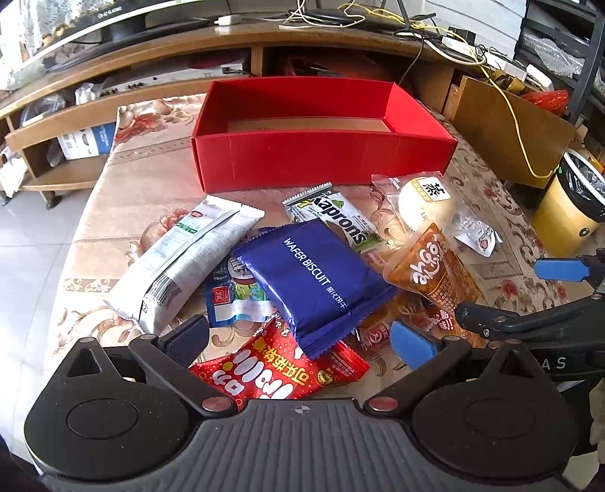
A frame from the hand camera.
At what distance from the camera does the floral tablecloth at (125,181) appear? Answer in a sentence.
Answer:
The range from the camera to the floral tablecloth at (125,181) is 29.1cm.
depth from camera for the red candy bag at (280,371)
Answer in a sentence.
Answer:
In camera coordinates, the red candy bag at (280,371) has a depth of 16.5cm.
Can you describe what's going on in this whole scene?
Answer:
A black gripper with blue pads reaches toward a heap of wrapped snacks, including a blue wafer biscuit packet, on a flowery cloth. Behind the snacks is an empty red box, and farther back a wooden stand holds a screen and a tangle of cables.
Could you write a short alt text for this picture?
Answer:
A robot gripper faces a pile of packaged snacks on a patterned tablecloth.
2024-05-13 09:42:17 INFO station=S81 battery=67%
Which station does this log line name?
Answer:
S81
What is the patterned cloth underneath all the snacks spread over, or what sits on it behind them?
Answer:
An open red box sits on it.
